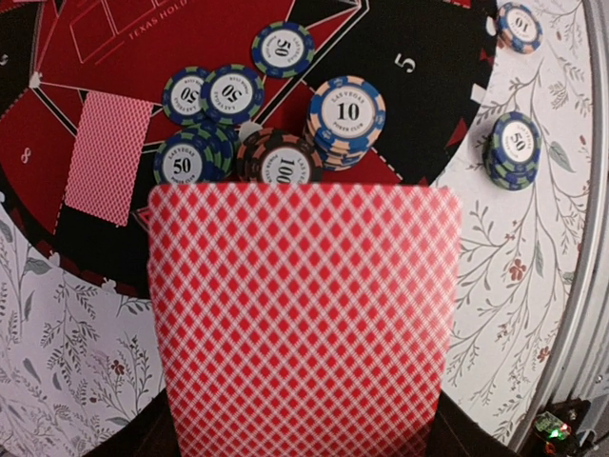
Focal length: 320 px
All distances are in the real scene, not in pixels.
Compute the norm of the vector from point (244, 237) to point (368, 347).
3.3cm
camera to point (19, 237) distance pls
21.4cm
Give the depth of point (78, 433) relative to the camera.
24.4cm
